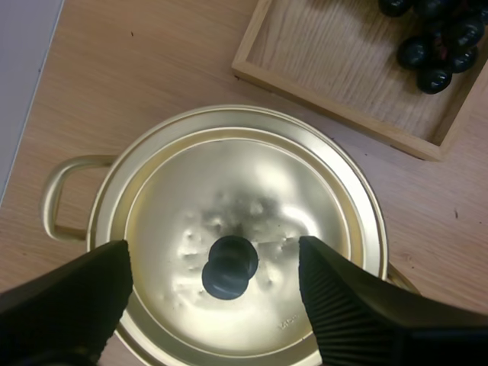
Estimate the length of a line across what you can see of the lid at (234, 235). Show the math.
Actual span ~ 16.7 cm
Opposite edges: (88, 235), (385, 235)
Span in the image = 385 - 88 = 297 px
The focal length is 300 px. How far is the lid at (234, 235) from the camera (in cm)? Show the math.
Depth = focal length * actual span / span in the image = 300 * 16.7 / 297 = 16.9 cm
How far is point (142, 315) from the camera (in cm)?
18.0
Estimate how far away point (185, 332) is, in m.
0.182
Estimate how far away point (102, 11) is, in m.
0.228
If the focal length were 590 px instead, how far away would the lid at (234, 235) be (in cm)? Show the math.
Depth = focal length * actual span / span in the image = 590 * 16.7 / 297 = 33.2 cm
